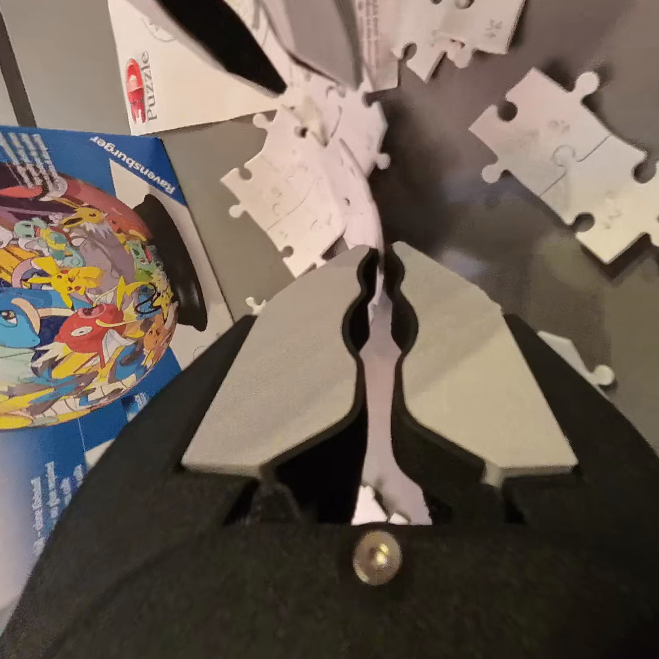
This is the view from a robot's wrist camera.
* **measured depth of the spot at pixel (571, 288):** 0.11m
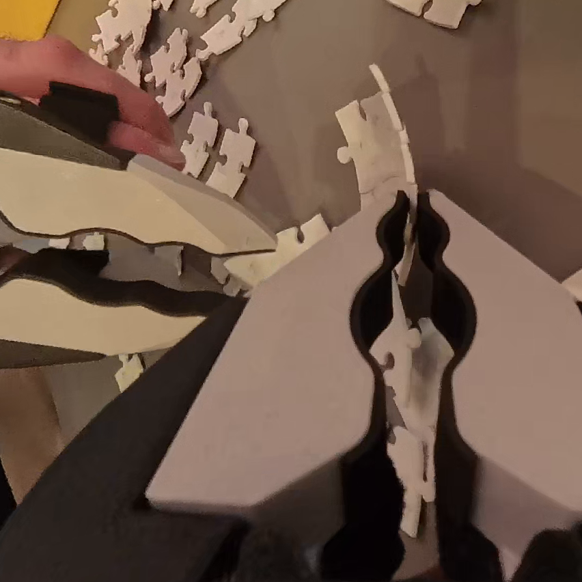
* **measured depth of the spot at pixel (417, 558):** 0.17m
